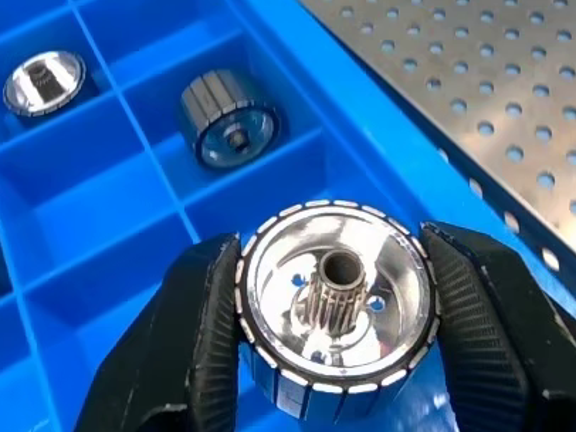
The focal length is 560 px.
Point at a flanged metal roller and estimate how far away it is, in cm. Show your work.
Location: (336, 300)
Endpoints: (314, 202), (362, 415)
Size in the image = sqrt((362 - 314)**2 + (415 - 202)**2) = 218 px
Actual size ~ 3.8 cm
Distance from the camera = focal length * actual size / size in the image = 560 * 3.8 / 218 = 9.8 cm
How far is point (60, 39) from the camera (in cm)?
21.9
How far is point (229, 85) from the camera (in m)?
0.188
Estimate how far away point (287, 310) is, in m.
0.097
